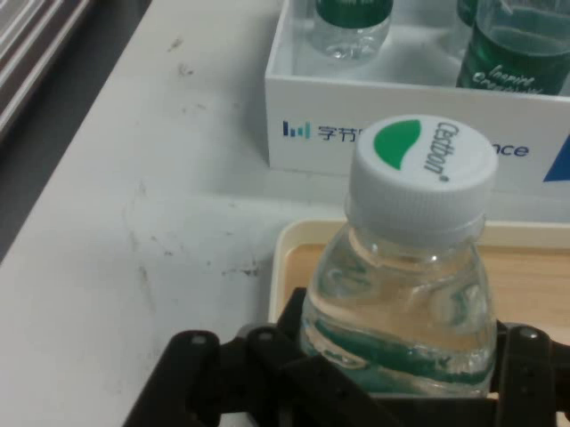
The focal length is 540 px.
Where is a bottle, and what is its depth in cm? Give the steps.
Location: (351, 28)
Opposite edges: (313, 30), (387, 30)
Span in pixels = 387 - 313 = 74 px
True span ≈ 6.0 cm
Depth = focal length · true span / span in pixels = 540 · 6.0 / 74 = 43.8 cm
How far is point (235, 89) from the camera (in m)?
0.435
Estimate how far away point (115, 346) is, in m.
0.303
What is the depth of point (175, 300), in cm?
32.0
